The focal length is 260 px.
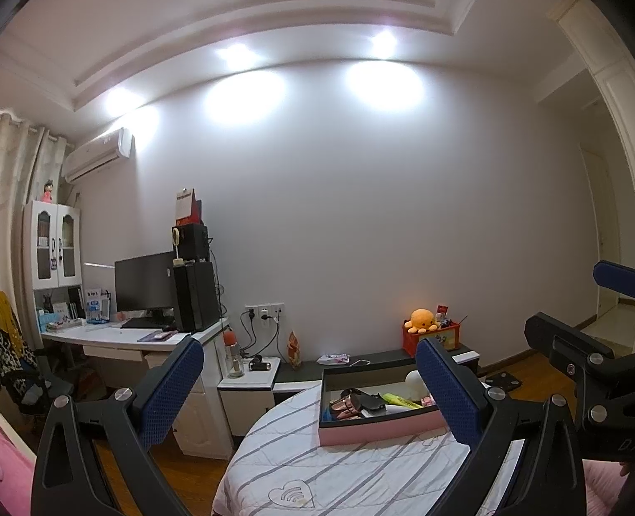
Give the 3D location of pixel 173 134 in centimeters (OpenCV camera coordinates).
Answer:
(-107.2, -94.3, 156.1)

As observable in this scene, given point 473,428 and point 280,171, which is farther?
point 280,171

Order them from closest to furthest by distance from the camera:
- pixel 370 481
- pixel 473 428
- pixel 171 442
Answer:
pixel 473 428 < pixel 370 481 < pixel 171 442

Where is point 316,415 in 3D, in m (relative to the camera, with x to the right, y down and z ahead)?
(0.001, 0.343, 0.488)

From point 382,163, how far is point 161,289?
63.50 inches

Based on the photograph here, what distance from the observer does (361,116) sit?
1.568 m

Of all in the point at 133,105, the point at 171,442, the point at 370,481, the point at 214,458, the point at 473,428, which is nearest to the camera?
the point at 473,428

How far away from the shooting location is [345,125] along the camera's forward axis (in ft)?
5.140

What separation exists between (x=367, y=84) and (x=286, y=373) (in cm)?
204.0

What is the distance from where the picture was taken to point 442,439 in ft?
1.088

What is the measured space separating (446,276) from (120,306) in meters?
2.242

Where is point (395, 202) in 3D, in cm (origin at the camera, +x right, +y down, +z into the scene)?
(50.0, -35.4, 156.7)

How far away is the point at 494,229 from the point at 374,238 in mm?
961

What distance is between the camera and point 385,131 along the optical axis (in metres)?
1.570

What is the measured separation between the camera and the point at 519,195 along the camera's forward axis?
1.576m

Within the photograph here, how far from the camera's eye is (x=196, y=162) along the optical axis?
5.113 ft

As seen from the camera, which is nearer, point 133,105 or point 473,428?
point 473,428

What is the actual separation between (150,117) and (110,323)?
1680 millimetres

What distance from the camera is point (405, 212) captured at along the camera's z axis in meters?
1.567

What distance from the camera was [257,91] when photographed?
1.566m

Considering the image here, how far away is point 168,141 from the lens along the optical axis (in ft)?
5.120

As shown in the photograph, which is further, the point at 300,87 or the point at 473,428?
the point at 300,87

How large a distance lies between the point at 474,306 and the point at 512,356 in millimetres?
685
